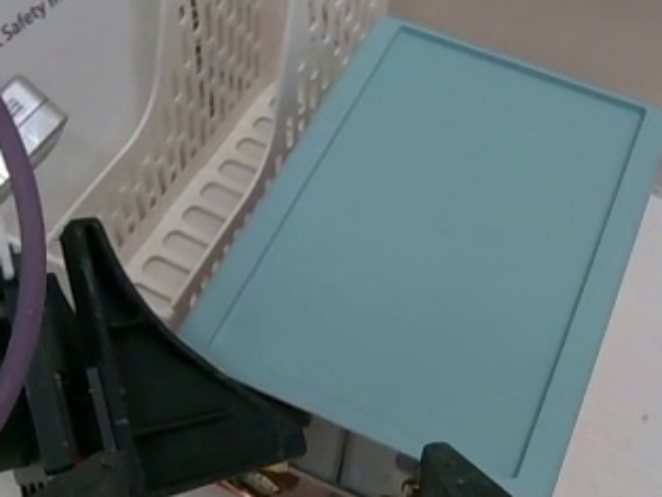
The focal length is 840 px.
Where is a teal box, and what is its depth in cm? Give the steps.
Location: (415, 288)
Opposite edges: (255, 214), (601, 334)
Span in the image = √((601 - 255)² + (334 - 214)²) = 366 px
True span ≈ 15.9 cm
Depth = focal length · true span / span in the image = 840 · 15.9 / 366 = 36.5 cm
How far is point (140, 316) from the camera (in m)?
0.298
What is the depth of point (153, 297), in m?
0.524
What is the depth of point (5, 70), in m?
0.410
